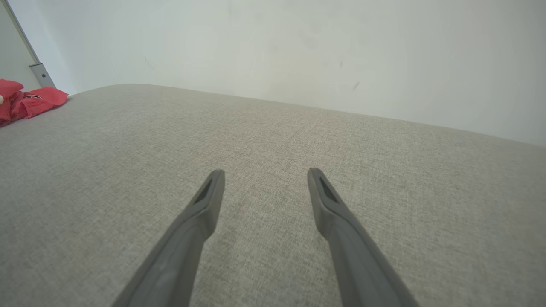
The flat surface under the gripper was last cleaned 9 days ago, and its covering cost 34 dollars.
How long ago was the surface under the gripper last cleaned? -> 9 days ago
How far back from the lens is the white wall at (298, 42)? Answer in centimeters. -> roughly 39.2 centimeters
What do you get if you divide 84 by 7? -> Dividing 84 by 7 gives 12.
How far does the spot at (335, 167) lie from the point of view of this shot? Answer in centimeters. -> roughly 15.7 centimeters
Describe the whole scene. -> Two dark gripper fingers reach in from the bottom over a wide, mostly empty greyish-beige surface. A crumpled red item that looks like cloth sits at the left edge. A plain white wall rises behind the surface.
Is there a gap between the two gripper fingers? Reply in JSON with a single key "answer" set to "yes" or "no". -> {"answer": "yes"}
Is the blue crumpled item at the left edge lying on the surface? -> Yes, but it's red, not blue.
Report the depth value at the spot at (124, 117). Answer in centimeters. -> roughly 25.3 centimeters
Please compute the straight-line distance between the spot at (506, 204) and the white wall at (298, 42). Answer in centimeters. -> roughly 38.8 centimeters
